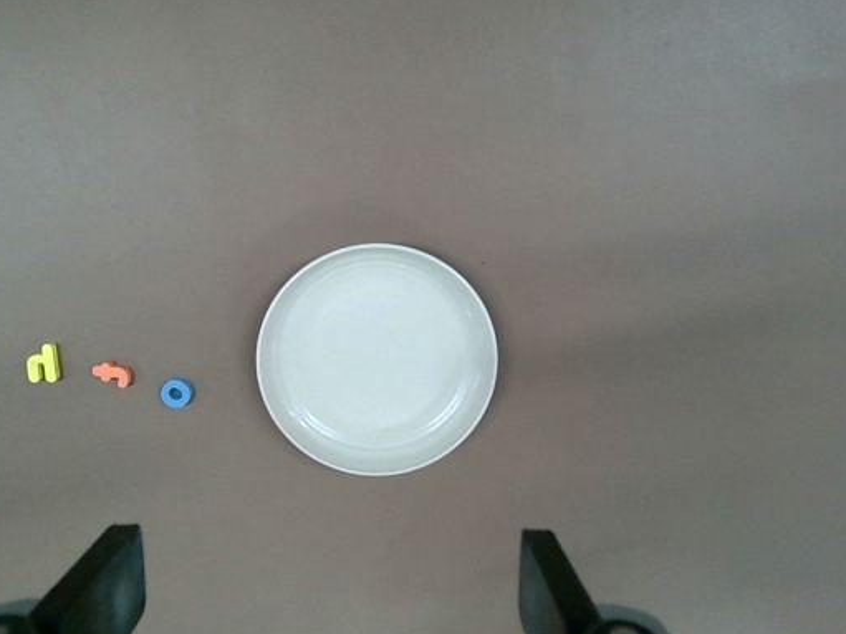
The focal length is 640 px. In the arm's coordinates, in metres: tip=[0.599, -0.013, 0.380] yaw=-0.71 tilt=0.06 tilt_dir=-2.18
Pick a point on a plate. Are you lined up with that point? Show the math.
Plate: at (378, 341)
Where the gripper would land: (359, 303)
Gap right in the image: about 0.014 m
Gap up in the image: about -0.034 m
Image right, in the arm's axes = (cos(yaw), sin(yaw)) = (cos(-0.71), sin(-0.71)) = (0.758, -0.652)
Image up, in the arm's axes = (-sin(yaw), cos(yaw)) = (0.652, 0.758)
Move = gap right * image right + gap up * image up = 0.014 * (0.758, -0.652) + (-0.034) * (0.652, 0.758) = (-0.012, -0.035) m
New position = tip + move = (0.599, -0.013) + (-0.012, -0.035) = (0.587, -0.048) m
Distance to move = sqrt((-0.012)^2 + (-0.035)^2) = 0.037 m
Lined up (within 0.02 m)? 0.037 >= 0.02, so no
